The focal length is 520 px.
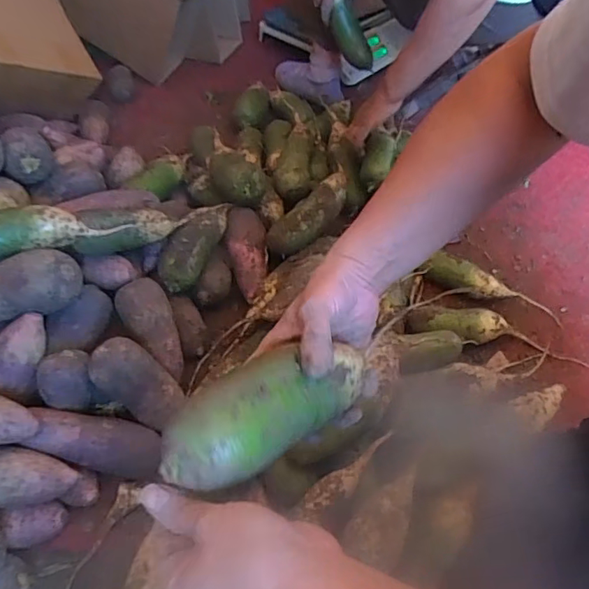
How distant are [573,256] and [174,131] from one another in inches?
37.67

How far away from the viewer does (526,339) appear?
791 millimetres

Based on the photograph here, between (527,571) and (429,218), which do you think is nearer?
(429,218)

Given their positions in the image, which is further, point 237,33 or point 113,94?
point 237,33

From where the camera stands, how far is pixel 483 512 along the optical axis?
1.941ft

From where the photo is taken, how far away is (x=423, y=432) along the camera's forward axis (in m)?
0.619

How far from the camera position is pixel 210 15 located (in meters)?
1.365

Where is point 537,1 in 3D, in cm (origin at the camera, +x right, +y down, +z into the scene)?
(42.9, -51.3, 87.7)

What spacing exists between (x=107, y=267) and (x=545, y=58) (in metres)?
0.641

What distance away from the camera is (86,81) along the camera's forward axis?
3.650 ft

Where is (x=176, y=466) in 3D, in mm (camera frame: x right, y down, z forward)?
(-62, 93, 285)

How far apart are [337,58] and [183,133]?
41.1cm

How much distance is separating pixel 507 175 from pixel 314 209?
0.521 metres

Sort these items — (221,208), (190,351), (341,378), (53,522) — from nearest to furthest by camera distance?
(341,378) → (53,522) → (190,351) → (221,208)

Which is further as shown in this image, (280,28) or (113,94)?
(280,28)

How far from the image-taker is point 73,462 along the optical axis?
65.4 cm

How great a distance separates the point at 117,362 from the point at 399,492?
0.373m

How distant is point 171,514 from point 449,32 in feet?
2.529

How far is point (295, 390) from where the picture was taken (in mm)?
322

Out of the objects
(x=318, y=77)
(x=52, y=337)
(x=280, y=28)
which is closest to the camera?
(x=52, y=337)

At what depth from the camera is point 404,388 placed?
2.055 feet

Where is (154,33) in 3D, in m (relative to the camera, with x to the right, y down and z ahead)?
(-0.336, -0.638, 1.340)

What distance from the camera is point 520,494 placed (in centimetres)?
60.1
